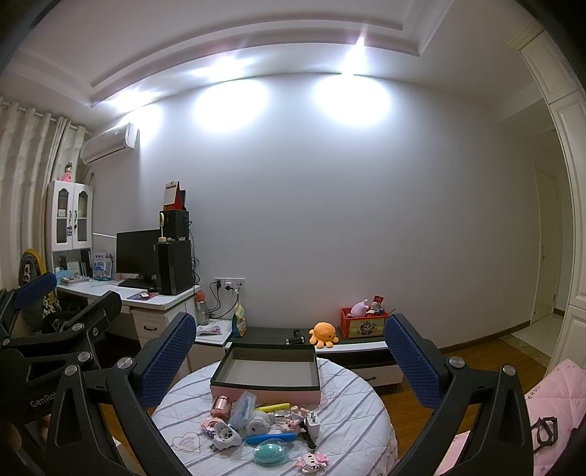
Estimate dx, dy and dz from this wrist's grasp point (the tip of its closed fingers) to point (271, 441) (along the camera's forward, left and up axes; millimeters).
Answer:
(186, 32, -323)

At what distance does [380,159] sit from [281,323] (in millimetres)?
1473

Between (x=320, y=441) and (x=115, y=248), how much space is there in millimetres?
2302

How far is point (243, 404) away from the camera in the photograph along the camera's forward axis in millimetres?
395

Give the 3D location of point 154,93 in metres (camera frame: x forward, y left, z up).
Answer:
(1.497, 1.288, 1.518)

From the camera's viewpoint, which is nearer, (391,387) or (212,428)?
(212,428)

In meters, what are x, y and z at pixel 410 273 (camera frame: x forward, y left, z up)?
(1.580, -0.955, -0.174)

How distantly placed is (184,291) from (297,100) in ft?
5.622

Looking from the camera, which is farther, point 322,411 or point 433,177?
point 433,177

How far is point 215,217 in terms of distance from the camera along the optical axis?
1645mm

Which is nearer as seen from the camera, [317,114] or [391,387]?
[391,387]

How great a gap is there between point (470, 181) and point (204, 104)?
8.147ft

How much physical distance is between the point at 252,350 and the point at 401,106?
81.83 inches

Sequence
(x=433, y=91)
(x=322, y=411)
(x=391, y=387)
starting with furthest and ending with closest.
(x=433, y=91) → (x=391, y=387) → (x=322, y=411)

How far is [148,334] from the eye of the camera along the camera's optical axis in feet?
3.867

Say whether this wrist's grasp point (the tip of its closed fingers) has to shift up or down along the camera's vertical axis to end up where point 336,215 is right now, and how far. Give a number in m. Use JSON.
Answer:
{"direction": "up", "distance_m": 0.295}

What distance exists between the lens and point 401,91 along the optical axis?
1464 millimetres

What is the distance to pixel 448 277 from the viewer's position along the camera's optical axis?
155.7 cm

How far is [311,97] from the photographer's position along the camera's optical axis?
60.28 inches

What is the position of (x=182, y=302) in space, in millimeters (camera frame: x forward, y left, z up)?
(1382, 712, -350)

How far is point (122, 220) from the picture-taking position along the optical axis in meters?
1.719

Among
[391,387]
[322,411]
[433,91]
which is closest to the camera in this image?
[322,411]

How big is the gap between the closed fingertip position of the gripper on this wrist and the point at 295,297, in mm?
1549

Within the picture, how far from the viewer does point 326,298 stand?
5.357 feet

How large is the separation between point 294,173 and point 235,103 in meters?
0.836

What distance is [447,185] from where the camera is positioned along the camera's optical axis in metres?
1.506

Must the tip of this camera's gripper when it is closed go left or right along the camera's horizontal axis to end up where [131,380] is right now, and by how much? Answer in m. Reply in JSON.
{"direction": "left", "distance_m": 0.059}
